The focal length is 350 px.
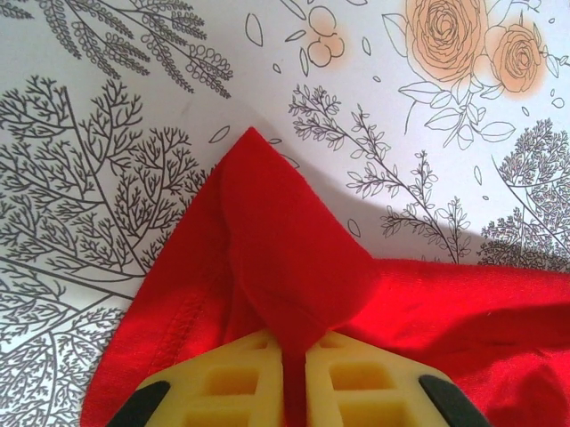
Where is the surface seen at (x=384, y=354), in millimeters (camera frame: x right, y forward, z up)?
(20, 73, -30)

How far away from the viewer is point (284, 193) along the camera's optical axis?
100mm

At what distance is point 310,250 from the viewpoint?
0.10 m

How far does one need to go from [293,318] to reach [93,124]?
7.1 centimetres

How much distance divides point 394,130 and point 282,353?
0.09 metres

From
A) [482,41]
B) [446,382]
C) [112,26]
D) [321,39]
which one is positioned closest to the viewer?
[446,382]

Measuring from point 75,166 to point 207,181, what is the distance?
3.4cm

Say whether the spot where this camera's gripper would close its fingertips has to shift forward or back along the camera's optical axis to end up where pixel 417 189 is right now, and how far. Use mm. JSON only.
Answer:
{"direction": "forward", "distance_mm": 39}

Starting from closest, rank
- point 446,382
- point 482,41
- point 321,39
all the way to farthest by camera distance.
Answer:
1. point 446,382
2. point 321,39
3. point 482,41

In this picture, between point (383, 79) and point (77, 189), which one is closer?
point (77, 189)

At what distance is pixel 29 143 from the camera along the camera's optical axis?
8.3cm

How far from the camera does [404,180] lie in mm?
129

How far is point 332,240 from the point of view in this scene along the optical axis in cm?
10.3

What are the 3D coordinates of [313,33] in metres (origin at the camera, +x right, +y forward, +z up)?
(0.008, 0.107, 0.056)

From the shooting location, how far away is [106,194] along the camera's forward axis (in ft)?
0.30

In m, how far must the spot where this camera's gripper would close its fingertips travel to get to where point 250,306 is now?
0.02

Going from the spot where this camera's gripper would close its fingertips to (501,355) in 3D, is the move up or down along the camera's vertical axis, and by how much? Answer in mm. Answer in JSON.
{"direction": "down", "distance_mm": 27}

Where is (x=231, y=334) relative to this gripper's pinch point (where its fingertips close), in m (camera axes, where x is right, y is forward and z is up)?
(-0.019, 0.009, -0.002)

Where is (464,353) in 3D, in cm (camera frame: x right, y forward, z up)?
(7.5, 14.5, -5.9)

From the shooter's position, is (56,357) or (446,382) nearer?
(446,382)

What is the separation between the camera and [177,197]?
9.9 cm

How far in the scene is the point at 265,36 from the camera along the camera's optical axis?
101 millimetres

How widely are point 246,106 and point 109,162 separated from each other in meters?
0.04

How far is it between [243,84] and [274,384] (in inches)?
3.14

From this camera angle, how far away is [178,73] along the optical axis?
0.09 metres

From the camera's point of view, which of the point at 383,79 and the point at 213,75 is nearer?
the point at 213,75

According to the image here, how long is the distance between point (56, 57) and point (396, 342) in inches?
5.51
